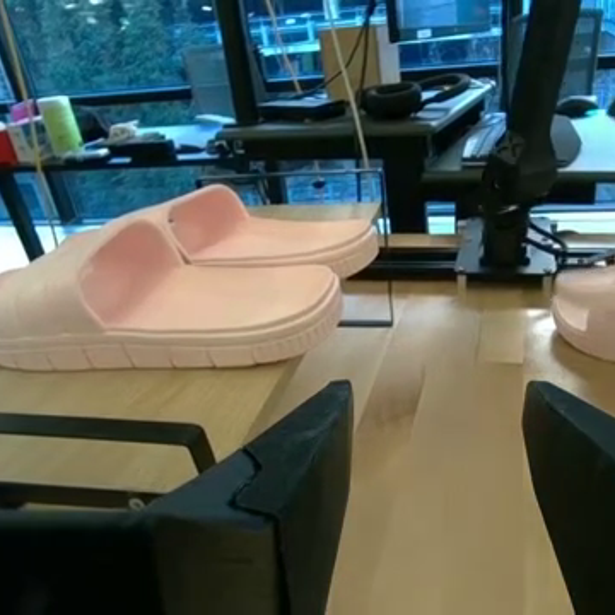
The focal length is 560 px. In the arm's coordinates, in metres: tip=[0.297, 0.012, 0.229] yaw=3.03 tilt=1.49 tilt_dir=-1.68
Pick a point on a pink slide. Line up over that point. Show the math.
Pink slide: pixel (106, 306)
Spot straight below the gripper: below the image
Gap right in the image ~ -0.178 m
Gap up in the image ~ 0.196 m
Image right, in the arm's axes = (cos(yaw), sin(yaw)) = (cos(3.03), sin(3.03)) = (-0.994, 0.111)
Image up, in the arm's axes = (-sin(yaw), cos(yaw)) = (-0.111, -0.994)
Move = gap right * image right + gap up * image up = -0.178 * (-0.994, 0.111) + 0.196 * (-0.111, -0.994) = (0.155, -0.215) m
Goal = tip + move = (0.297, 0.012) + (0.155, -0.215) = (0.452, -0.203) m
Length of the move = sqrt(0.155**2 + (-0.215)**2) = 0.265 m
Lined up to begin with (within 0.02 m)? 0.265 >= 0.02, so no
